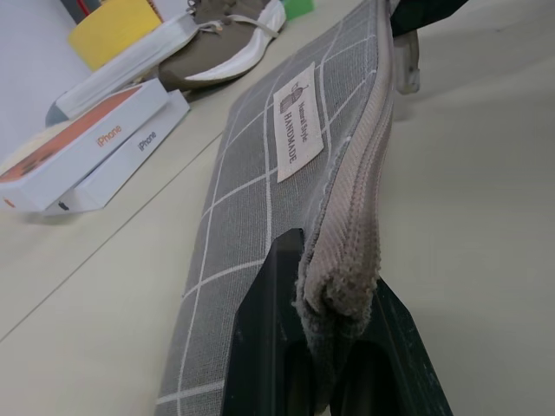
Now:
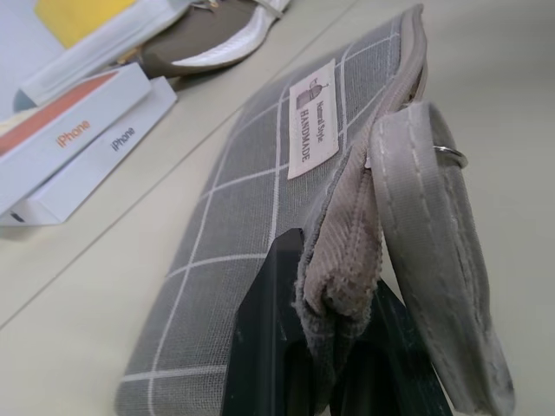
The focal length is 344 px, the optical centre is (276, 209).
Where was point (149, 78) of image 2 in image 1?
[167, 91]
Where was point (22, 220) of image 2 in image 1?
[67, 208]
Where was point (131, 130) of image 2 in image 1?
[153, 134]
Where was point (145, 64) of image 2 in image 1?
[162, 80]
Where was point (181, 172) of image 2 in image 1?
[199, 162]
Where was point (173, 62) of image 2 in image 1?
[185, 78]
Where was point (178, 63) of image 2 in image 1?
[190, 78]
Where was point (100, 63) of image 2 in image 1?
[124, 81]
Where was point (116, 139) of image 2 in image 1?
[142, 141]
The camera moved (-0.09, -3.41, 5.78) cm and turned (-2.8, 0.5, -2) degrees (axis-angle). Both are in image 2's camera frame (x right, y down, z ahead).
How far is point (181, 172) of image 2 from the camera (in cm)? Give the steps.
Same point in image 1: (199, 162)
Lens distortion: small
Corrected for the turn = (199, 162) rotated by (2.8, -0.5, 2) degrees = (197, 142)
Shift in y = 142 − 172 = -30 px
Pixels from centre = 142 − 209 = -67 px
Depth = (focal length × move down − pixels from centre × move ahead) ÷ shift = (344 × (-3.41) − (-67) × 5.78) ÷ (-30) = (-1173.04 − (-387.26)) ÷ (-30) = -785.78 ÷ (-30) = 26.2 cm
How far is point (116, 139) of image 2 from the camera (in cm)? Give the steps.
Same point in image 1: (142, 141)
Lens distortion: small
Corrected for the turn = (142, 141) rotated by (2.8, -0.5, 2) degrees = (140, 118)
Shift in x = 140 − 116 = 24 px
Pixels from centre = 140 − 276 = -136 px
Depth = (focal length × move right − pixels from centre × move ahead) ÷ shift = (344 × (-0.09) − (-136) × 5.78) ÷ 24 = (-30.96 − (-786.08)) ÷ 24 = 755.12 ÷ 24 = 31.5 cm
